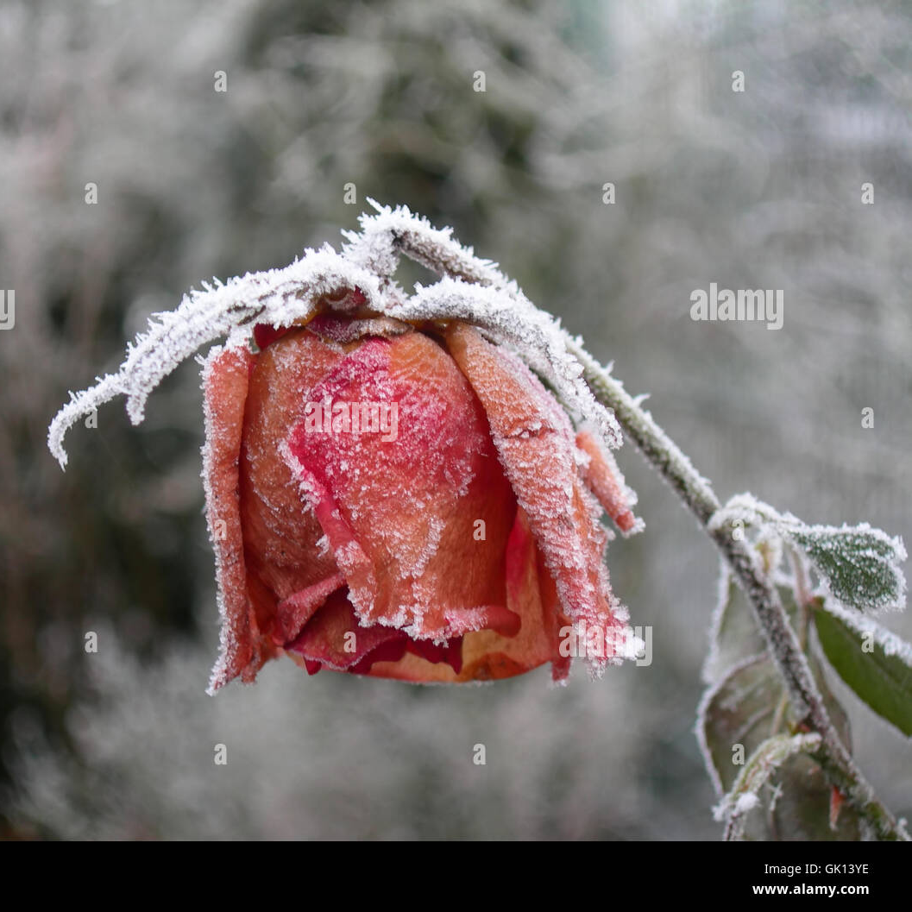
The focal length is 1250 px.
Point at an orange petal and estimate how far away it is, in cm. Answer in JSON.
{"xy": [227, 512], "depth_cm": 15.1}
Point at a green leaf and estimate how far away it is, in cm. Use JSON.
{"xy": [792, 771], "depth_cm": 19.5}
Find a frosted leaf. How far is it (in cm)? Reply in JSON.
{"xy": [833, 555], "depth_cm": 16.5}
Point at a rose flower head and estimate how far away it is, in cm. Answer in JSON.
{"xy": [395, 467], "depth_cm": 14.9}
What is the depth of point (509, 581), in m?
0.157
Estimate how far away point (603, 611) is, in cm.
14.6
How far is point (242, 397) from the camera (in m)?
0.153
